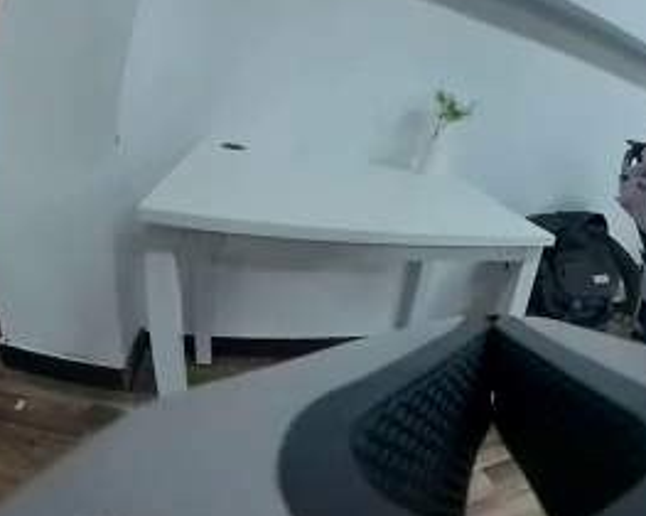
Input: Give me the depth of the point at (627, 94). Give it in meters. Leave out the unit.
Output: 1.152
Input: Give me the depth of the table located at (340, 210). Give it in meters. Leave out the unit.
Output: 0.709
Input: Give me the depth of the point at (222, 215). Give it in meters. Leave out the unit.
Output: 0.607
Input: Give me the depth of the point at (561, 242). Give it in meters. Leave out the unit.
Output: 1.085
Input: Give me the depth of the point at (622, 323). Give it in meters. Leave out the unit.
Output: 1.003
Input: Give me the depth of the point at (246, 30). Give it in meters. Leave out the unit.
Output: 0.967
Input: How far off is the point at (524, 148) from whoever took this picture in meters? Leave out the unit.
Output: 1.212
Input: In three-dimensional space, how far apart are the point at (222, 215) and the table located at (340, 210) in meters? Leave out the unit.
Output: 0.212
